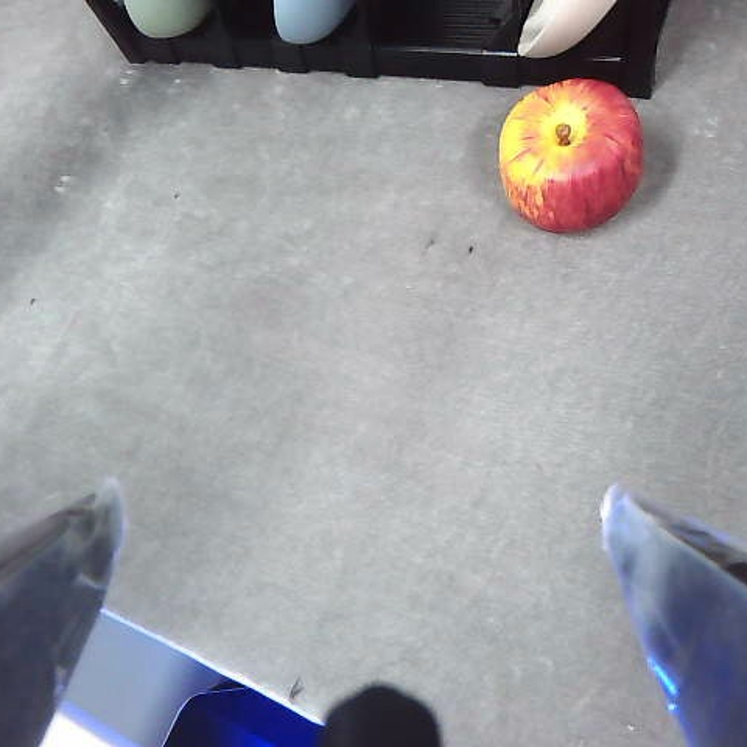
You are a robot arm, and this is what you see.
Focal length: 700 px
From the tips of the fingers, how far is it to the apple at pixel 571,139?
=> about 265 millimetres
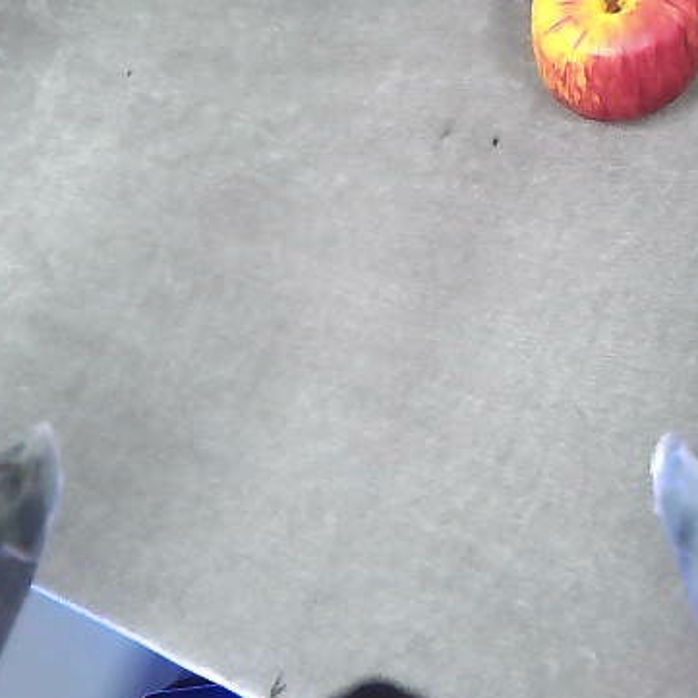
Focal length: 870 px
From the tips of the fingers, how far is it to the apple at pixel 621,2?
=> about 266 millimetres
